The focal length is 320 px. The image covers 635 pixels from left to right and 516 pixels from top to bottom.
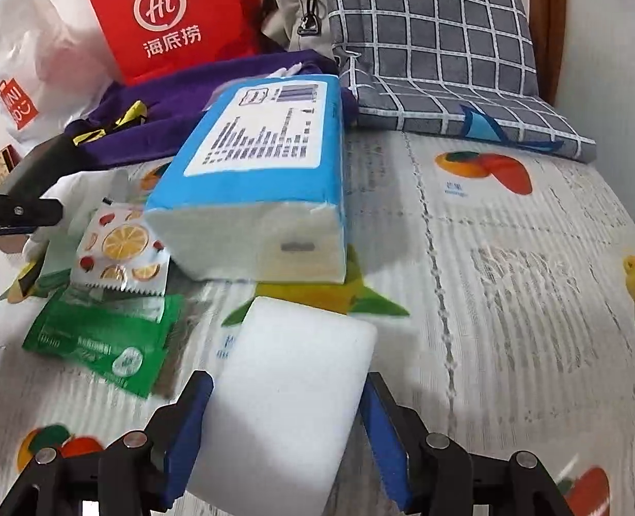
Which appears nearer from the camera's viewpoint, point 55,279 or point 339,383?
point 339,383

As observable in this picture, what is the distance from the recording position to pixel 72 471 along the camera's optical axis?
1.91 inches

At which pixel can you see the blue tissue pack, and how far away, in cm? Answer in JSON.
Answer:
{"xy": [259, 178], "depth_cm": 13.0}

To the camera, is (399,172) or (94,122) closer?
(399,172)

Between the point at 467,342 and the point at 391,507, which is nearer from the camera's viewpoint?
the point at 391,507

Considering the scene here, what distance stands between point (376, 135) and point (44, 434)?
1.048 feet

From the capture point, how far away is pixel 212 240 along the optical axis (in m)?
0.141

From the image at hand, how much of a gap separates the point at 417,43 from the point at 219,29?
263mm

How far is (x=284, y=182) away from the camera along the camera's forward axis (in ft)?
0.416

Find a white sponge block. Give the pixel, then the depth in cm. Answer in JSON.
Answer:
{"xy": [285, 410], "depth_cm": 9.1}

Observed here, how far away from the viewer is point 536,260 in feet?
0.529

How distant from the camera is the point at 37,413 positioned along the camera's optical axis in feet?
0.376

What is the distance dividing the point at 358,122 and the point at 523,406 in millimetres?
234

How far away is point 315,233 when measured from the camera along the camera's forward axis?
5.24 inches

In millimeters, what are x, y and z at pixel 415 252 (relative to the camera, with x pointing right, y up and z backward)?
(54, 4, -170)

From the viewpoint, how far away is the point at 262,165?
13.5 centimetres

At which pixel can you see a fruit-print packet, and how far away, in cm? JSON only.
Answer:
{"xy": [123, 251], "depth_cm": 15.5}

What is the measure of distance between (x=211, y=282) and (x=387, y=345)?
9.8 centimetres

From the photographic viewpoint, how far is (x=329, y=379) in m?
0.098

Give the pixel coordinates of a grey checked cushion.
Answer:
[429,33]

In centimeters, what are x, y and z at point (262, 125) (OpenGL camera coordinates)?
(-2.9, 7.3, -16.2)
